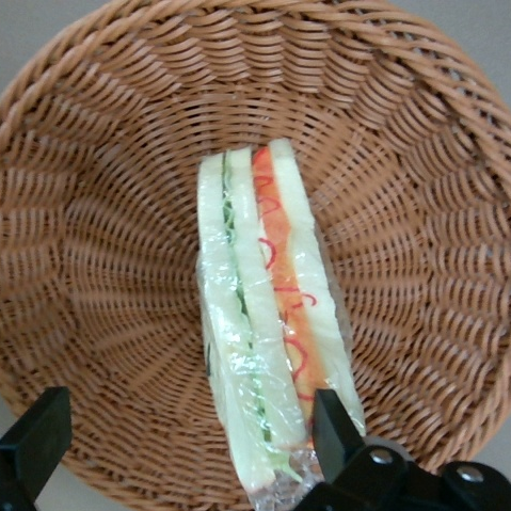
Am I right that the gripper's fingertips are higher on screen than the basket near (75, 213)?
nope
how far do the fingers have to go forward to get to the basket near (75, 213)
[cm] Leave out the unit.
9.7
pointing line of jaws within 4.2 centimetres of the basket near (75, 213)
nope
